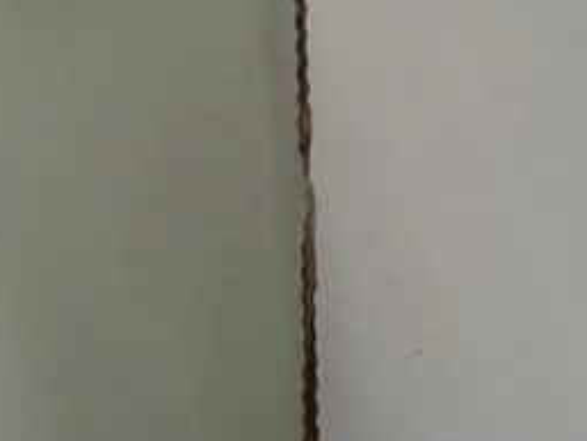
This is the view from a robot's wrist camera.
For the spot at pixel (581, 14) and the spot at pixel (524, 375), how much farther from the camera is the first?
Looks like 8.5 centimetres.
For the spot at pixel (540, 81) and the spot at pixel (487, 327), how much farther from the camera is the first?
Looks like 5.7 centimetres.
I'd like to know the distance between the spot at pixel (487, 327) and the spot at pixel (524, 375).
About 2.4 centimetres.
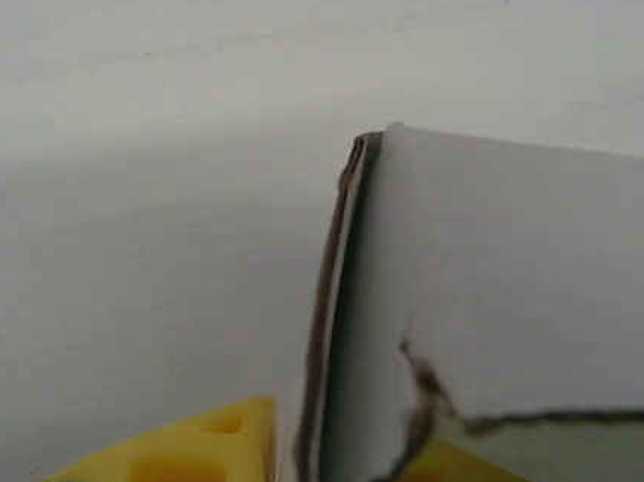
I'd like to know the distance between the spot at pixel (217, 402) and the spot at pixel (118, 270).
About 4.4 centimetres.
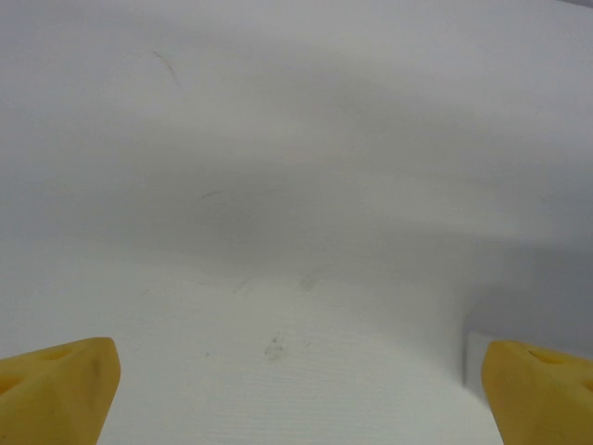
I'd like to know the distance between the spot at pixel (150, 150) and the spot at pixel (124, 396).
About 17.6 centimetres.
